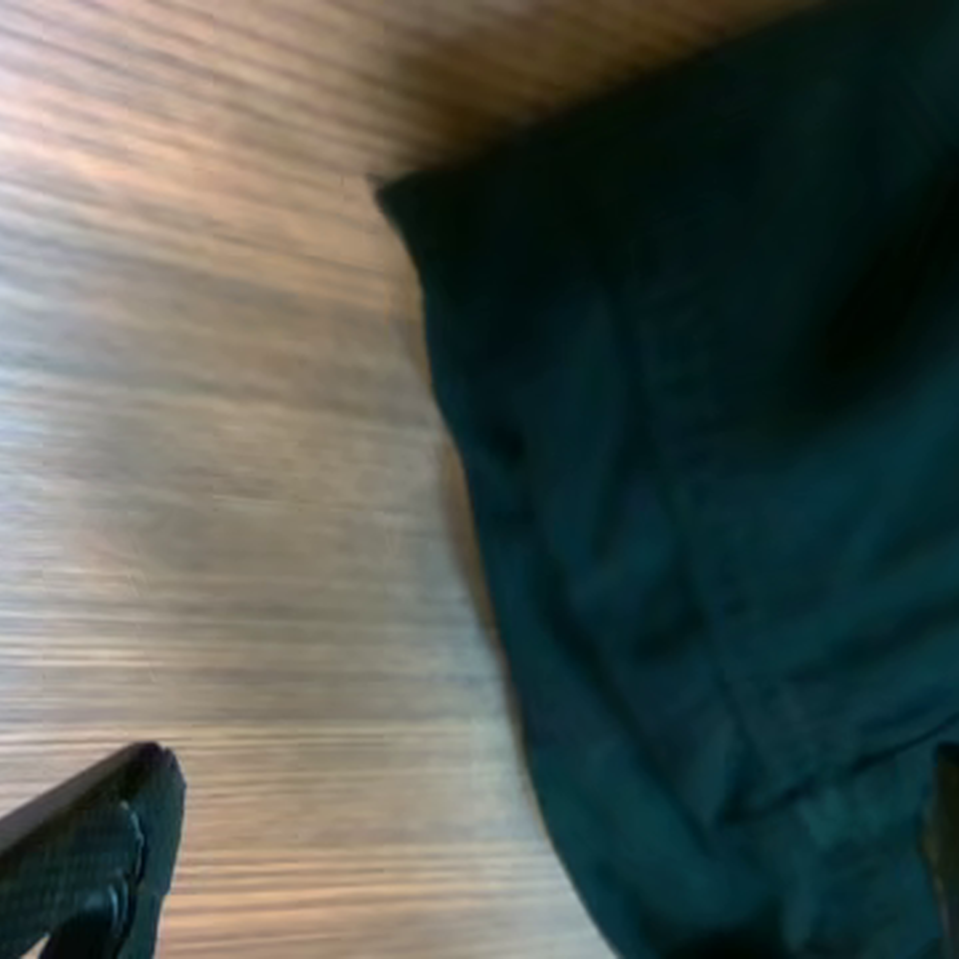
To line up with the dark fabric at 917,331, the gripper must shift right.
Measured along the approach axis, the fingertips are short of the dark fabric at 917,331 by 83 millimeters.
